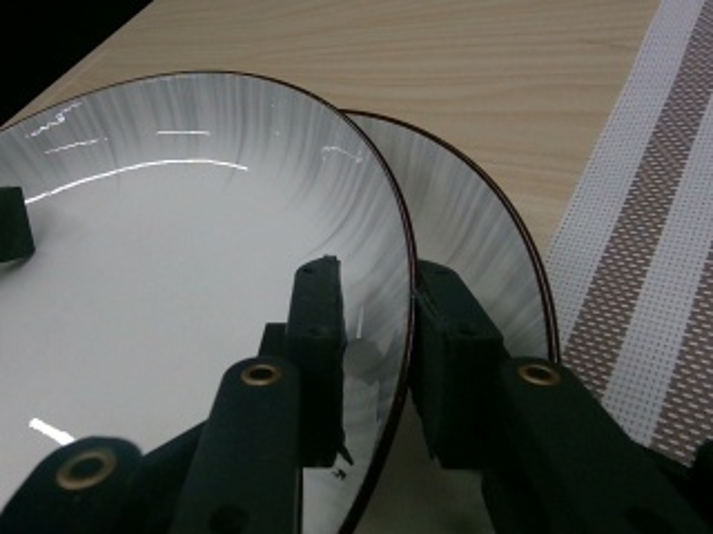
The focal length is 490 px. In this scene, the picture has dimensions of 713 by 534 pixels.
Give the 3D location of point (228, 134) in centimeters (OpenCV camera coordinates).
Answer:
(-4.6, -4.7, 16.9)

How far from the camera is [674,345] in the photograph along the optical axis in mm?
118

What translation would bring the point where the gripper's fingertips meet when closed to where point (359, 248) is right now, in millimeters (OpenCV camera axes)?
(-2, -11, 11)

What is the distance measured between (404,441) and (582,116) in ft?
0.443

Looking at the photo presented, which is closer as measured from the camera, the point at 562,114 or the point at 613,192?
the point at 613,192

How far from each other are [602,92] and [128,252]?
0.598 ft

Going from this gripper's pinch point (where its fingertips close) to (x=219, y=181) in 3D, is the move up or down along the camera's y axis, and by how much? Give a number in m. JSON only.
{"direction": "up", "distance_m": 0.038}

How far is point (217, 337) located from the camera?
0.152 metres

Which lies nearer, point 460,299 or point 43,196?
point 460,299

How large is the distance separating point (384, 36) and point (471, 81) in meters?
0.079

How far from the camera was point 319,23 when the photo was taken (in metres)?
0.305

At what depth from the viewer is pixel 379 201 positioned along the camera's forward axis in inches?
4.34

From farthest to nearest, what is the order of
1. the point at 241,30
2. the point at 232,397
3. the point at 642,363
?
the point at 241,30 → the point at 642,363 → the point at 232,397

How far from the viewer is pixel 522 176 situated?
0.167m

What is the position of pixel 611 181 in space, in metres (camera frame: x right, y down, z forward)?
(0.079, -0.026, 0.154)

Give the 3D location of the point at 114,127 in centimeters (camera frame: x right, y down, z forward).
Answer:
(-8.9, -5.1, 17.3)

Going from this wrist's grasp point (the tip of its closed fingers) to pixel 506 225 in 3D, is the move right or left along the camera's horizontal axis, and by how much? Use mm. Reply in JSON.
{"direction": "right", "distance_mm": 26}

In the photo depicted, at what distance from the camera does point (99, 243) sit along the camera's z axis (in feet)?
0.572

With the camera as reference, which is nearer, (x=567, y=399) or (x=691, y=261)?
(x=567, y=399)

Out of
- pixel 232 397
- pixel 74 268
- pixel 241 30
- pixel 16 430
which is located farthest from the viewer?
pixel 241 30

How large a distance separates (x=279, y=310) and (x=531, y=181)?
0.093 meters

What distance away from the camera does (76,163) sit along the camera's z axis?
176 mm

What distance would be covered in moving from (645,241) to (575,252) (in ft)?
0.057

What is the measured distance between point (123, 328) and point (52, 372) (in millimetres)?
27

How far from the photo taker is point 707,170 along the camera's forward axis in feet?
0.476

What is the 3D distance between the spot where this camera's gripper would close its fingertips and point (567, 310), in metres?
0.057

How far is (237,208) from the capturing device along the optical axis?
169 mm
